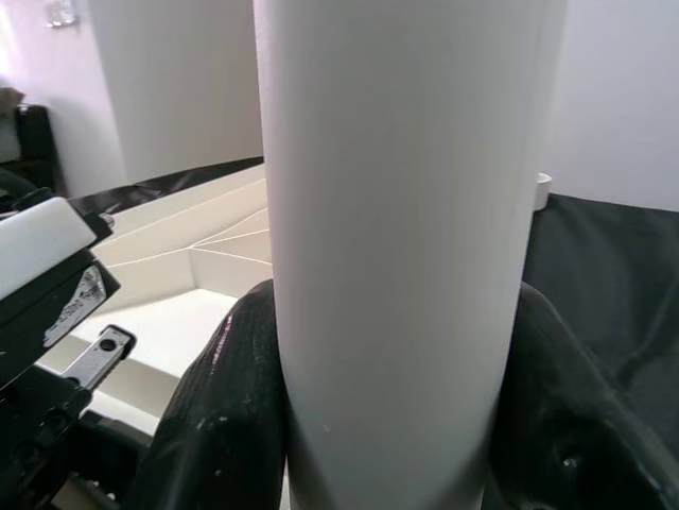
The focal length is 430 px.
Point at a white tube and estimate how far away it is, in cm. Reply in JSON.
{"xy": [404, 112], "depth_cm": 5.1}
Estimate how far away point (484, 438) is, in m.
0.063
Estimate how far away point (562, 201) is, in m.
0.565
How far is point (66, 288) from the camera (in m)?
0.099
